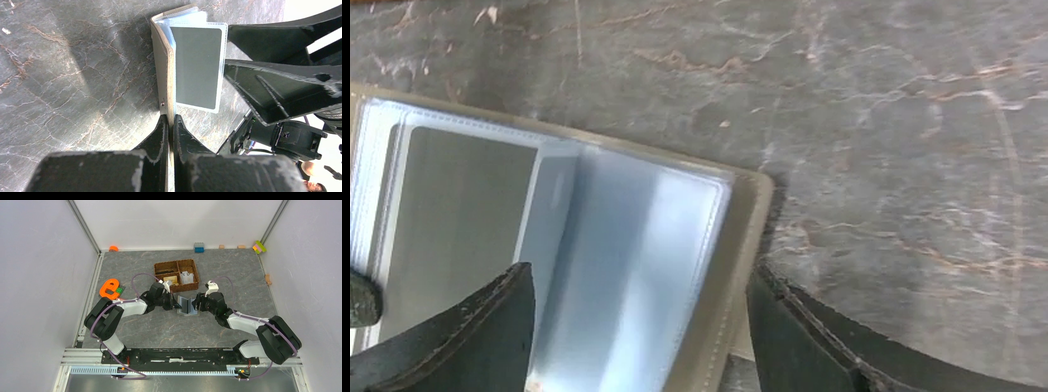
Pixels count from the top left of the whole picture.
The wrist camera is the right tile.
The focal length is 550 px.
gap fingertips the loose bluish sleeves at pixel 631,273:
3.7 cm
